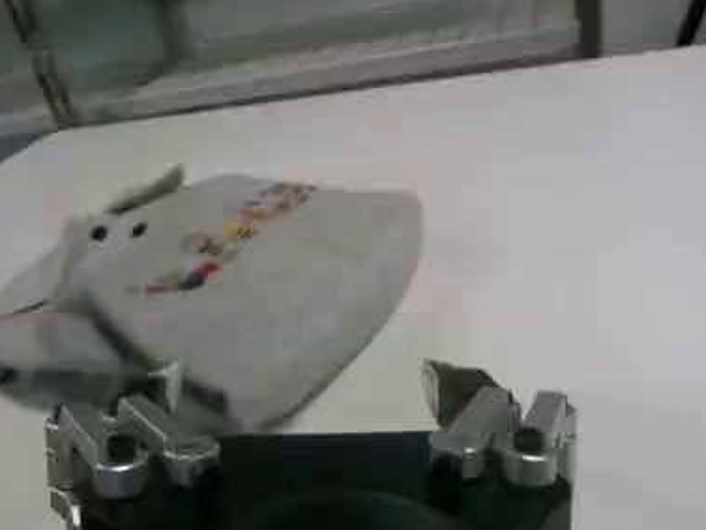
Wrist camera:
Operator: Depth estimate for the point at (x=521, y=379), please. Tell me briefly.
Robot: Somewhere near 11.2 in.
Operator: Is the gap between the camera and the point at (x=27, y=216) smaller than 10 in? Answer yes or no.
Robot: no
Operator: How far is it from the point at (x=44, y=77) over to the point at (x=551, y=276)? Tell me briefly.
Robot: 44.7 in or so.
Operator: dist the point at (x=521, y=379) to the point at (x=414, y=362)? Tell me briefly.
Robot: Close to 2.0 in.
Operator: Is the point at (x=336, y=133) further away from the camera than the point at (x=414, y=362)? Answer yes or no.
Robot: yes
